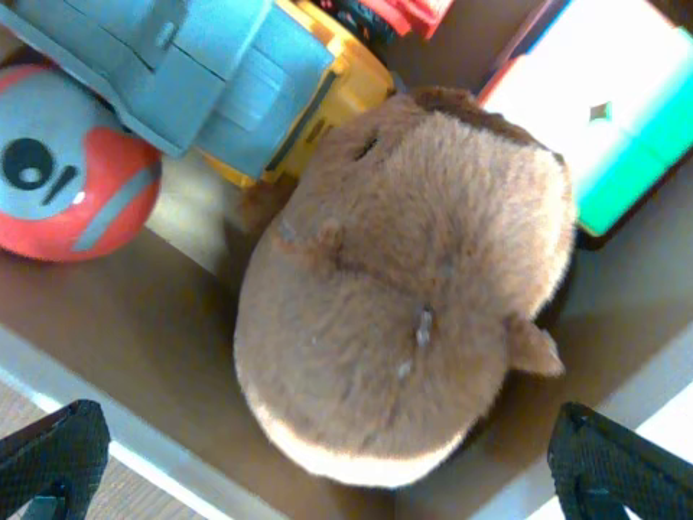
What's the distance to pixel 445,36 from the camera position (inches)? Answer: 6.6
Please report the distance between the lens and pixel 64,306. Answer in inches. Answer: 5.4
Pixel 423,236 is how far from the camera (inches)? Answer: 4.0
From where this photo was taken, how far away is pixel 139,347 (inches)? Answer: 5.7
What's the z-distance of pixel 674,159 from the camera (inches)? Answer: 5.3
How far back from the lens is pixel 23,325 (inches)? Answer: 4.8
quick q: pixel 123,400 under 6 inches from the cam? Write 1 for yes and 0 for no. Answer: 1
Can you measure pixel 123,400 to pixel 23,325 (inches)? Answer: 1.3
